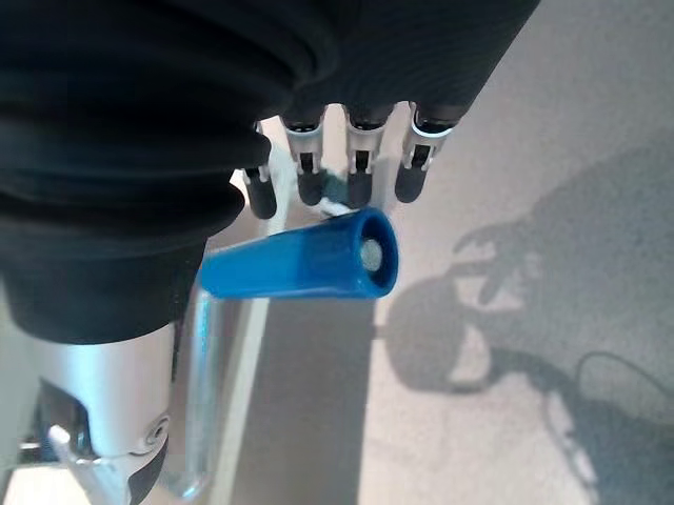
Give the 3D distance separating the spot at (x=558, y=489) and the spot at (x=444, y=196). About 38.7 centimetres.
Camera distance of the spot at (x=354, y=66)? About 6.8 centimetres.
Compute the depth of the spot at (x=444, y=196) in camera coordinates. About 51.3 centimetres.
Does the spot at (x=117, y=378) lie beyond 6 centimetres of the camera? Yep.
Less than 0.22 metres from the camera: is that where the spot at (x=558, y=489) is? Nope.
